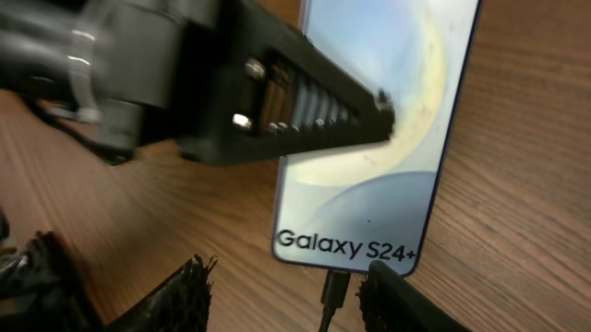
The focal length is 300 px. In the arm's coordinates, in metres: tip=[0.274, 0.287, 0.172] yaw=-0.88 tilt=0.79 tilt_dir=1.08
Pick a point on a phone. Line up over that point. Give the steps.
Phone: at (355, 195)
Going straight down, the gripper lands at: (337, 267)
Offset right in the picture ~ 0.013 m
Offset up in the picture ~ 0.035 m
Picture right, in the arm's axes = (cos(yaw), sin(yaw)) = (cos(-0.88), sin(-0.88)) = (0.637, -0.771)
Picture up, in the arm's axes = (-sin(yaw), cos(yaw)) = (0.771, 0.637)
Move = offset right * picture right + offset up * picture up = 0.013 * (0.637, -0.771) + 0.035 * (0.771, 0.637) = (0.035, 0.012) m
New position = tip + move = (0.274, 0.287) + (0.035, 0.012) = (0.309, 0.299) m
Length of the move = sqrt(0.035**2 + 0.012**2) = 0.037 m
Lined up before the move (within 0.02 m)? 0.037 >= 0.02, so no
